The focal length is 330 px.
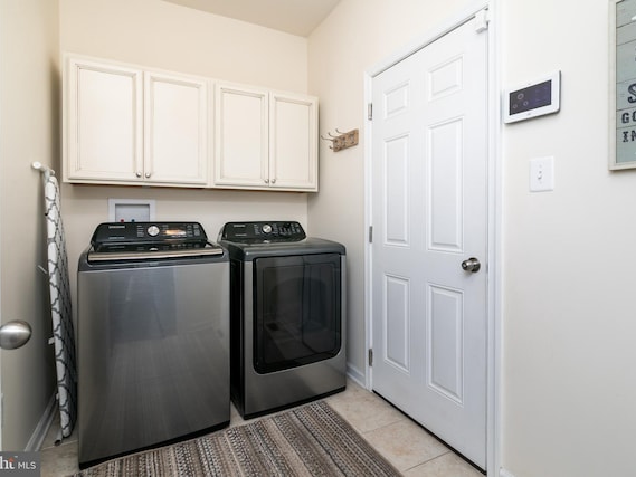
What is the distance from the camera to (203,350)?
5.71 feet

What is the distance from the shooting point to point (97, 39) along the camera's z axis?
7.33 feet

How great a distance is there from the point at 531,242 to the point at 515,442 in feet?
2.71

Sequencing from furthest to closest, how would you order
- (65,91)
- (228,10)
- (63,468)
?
1. (228,10)
2. (65,91)
3. (63,468)

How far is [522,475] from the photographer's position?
133 centimetres

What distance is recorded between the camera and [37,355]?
1.76 m

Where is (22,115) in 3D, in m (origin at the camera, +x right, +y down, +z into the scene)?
(-1.38, -0.58, 1.57)

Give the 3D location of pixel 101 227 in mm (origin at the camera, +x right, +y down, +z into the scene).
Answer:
(-1302, -67, 2001)

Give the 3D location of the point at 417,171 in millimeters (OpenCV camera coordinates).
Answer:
(543, -366, 1801)

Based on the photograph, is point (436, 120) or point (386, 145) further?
point (386, 145)

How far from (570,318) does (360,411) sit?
50.9 inches

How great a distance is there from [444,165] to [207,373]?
163cm

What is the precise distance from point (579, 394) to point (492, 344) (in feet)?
1.08

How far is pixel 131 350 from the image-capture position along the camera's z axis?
5.17 feet

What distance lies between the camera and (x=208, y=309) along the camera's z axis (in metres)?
1.75

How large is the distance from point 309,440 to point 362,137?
183 cm

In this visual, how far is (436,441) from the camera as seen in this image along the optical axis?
170cm

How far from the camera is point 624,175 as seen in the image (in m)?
1.03

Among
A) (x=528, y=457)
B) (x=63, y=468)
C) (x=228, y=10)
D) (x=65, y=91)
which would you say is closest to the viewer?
(x=528, y=457)

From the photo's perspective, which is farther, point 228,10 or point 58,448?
point 228,10

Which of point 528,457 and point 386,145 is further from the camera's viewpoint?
point 386,145

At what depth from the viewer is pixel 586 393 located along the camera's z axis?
113cm

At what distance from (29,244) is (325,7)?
245cm
